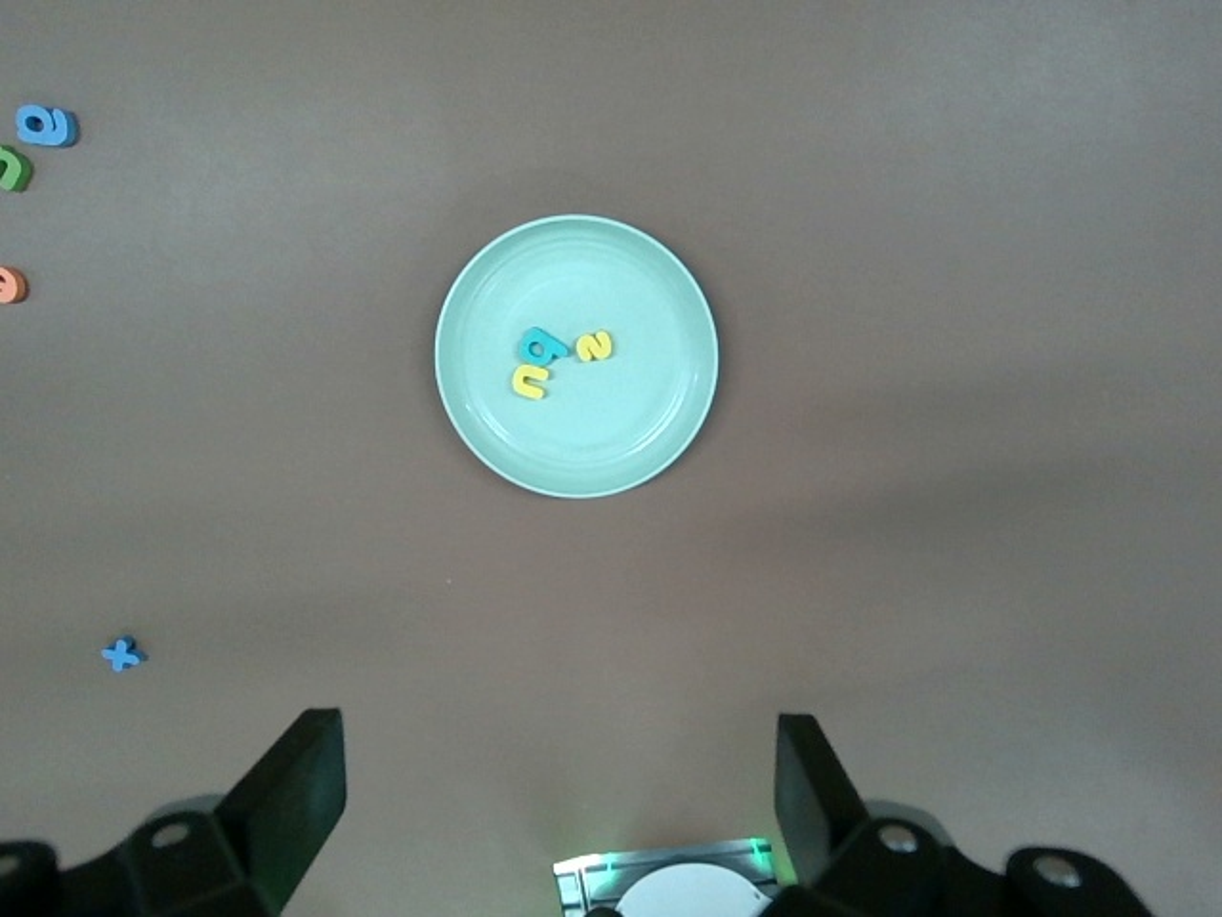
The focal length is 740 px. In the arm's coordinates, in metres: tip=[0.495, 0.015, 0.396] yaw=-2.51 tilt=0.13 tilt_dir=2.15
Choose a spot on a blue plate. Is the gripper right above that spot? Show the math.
Blue plate: pixel (621, 415)
Going straight down, the gripper lands at: (599, 413)
Gap right in the picture ≈ 0.016 m
Gap up in the picture ≈ -0.002 m
Picture right, in the arm's axes = (cos(yaw), sin(yaw)) = (cos(-2.51), sin(-2.51)) = (-0.807, -0.590)
Picture up, in the arm's axes = (-sin(yaw), cos(yaw)) = (0.590, -0.807)
Move = gap right * picture right + gap up * picture up = 0.016 * (-0.807, -0.590) + (-0.002) * (0.590, -0.807) = (-0.014, -0.008) m
Goal = tip + move = (0.495, 0.015) + (-0.014, -0.008) = (0.481, 0.007) m
Length of the move = sqrt((-0.014)^2 + (-0.008)^2) = 0.016 m
Lined up (within 0.02 m)? 0.016 < 0.02, so yes
